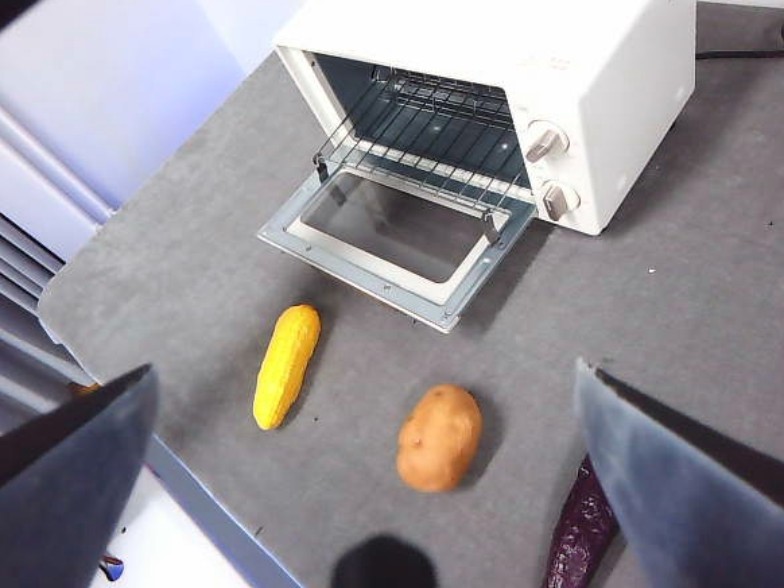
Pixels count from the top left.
Measured against the claw, the eggplant at (588,526) lies right.
Measured against the claw, the potato at (438,438) lies right.
In the gripper's forward direction, the gap from the tips to the eggplant at (588,526) measures twenty-two centimetres.
Along the gripper's pointing direction, the potato at (438,438) lies ahead of the fingertips by twenty-nine centimetres.
